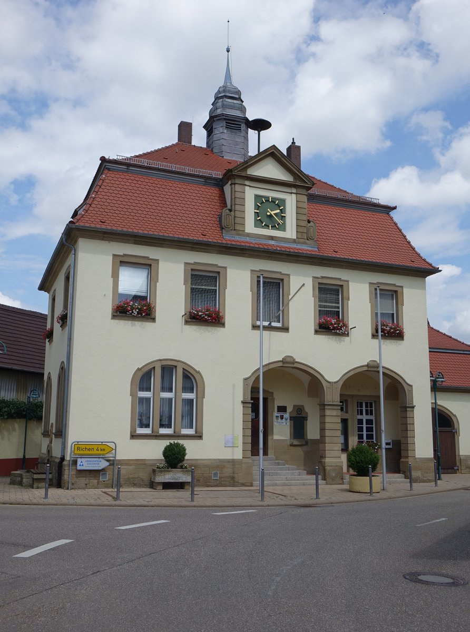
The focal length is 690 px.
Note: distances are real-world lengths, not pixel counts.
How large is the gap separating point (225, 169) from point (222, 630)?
22.5 m

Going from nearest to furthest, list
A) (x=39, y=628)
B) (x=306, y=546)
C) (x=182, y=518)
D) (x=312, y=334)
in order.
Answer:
1. (x=39, y=628)
2. (x=306, y=546)
3. (x=182, y=518)
4. (x=312, y=334)

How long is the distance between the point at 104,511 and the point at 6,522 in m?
2.93

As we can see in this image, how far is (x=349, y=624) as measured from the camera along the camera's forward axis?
618cm

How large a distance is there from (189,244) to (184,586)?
15.6 meters

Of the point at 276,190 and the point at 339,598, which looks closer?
the point at 339,598

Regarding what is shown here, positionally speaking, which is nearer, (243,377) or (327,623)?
(327,623)

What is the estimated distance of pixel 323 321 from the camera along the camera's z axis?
23656 mm

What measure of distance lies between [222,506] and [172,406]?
5.43 metres

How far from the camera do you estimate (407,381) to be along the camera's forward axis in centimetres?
2486

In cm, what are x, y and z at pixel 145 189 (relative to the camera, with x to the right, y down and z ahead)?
(-297, -419, 2288)

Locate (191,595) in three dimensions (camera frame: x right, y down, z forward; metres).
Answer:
(-0.45, 2.88, 7.13)

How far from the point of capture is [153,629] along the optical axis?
597 cm

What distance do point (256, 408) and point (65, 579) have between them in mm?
16844

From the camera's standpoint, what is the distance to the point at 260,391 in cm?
2064

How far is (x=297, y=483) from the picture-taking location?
73.4ft

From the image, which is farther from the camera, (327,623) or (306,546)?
(306,546)

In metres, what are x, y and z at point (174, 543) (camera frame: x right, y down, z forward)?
(-0.91, 3.45, 10.47)

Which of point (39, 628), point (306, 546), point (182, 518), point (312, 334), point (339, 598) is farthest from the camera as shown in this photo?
point (312, 334)

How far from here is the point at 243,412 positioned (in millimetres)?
22188

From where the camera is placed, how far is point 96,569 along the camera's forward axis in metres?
8.35

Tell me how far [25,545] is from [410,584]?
5.43 metres

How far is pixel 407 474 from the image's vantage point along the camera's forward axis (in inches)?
961
